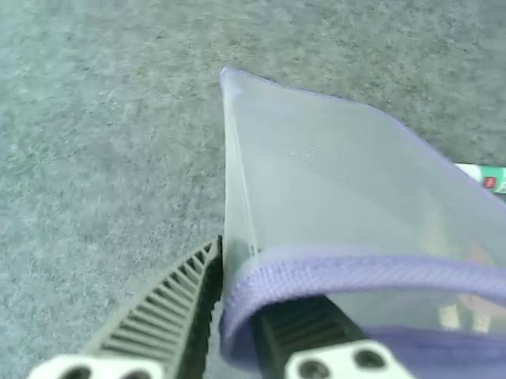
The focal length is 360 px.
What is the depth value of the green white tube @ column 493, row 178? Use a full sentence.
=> The camera sees the green white tube @ column 493, row 178 at a depth of 25.2 cm.
